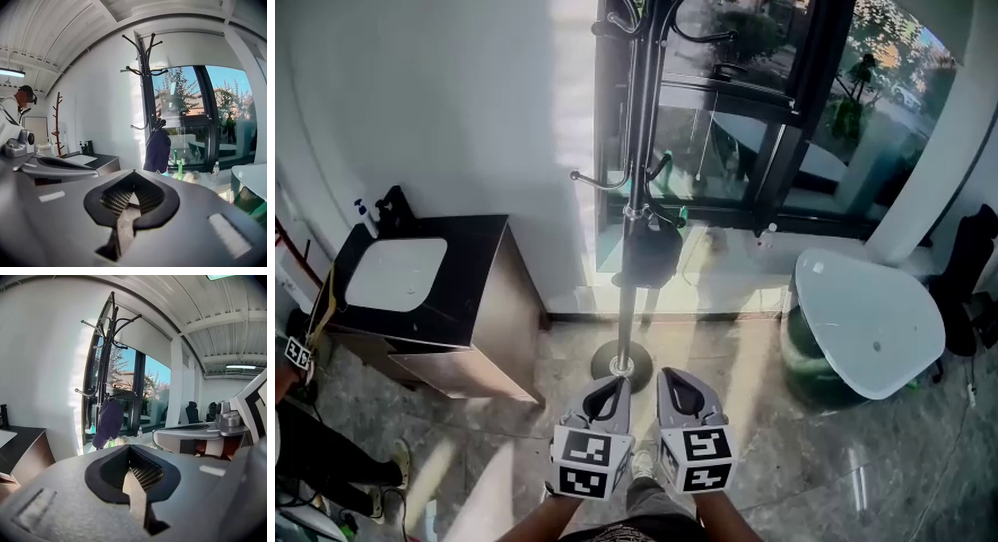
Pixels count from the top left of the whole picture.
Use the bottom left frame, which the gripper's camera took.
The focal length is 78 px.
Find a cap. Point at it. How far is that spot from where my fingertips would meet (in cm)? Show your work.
Where the fingertips would meet: at (132, 443), depth ≈ 11.0 cm
Cap: at (108, 423), depth ≈ 34.1 cm
Ahead = object depth - fingertip depth = 34.1 - 11.0 = 23.1 cm
Right of the fingertips ≈ -9.2 cm
Down from the fingertips ≈ 1.9 cm
Total distance = √(ahead² + right² + down²) = √(23.1² + (-9.2)² + 1.9²) = 24.9 cm
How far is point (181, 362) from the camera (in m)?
1.378
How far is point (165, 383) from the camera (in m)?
1.551
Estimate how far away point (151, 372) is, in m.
1.298
